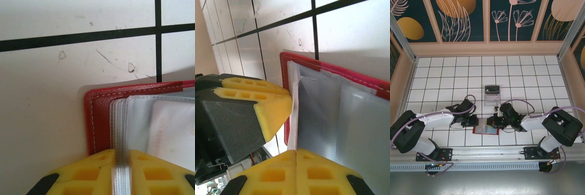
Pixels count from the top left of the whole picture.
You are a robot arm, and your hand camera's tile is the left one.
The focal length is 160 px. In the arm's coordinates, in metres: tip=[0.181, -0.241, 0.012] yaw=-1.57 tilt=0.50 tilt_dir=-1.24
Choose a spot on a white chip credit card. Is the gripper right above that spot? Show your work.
White chip credit card: pixel (185, 138)
Going straight down, the gripper lands at: (121, 156)
Error right in the picture ≈ 0.032 m
Error up in the picture ≈ 0.012 m
Picture right, in the arm's axes = (cos(yaw), sin(yaw)) = (cos(-1.57), sin(-1.57)) = (0.001, -1.000)
Picture up, in the arm's axes = (-sin(yaw), cos(yaw)) = (1.000, 0.001)
Move = error right × picture right + error up × picture up = 0.032 × (0.001, -1.000) + 0.012 × (1.000, 0.001) = (0.012, -0.032) m
Goal = tip + move = (0.181, -0.241) + (0.012, -0.032) = (0.193, -0.273) m
Length of the move = √(0.012² + (-0.032)²) = 0.034 m
Lined up (within 0.02 m)? 0.034 ≥ 0.02, so no
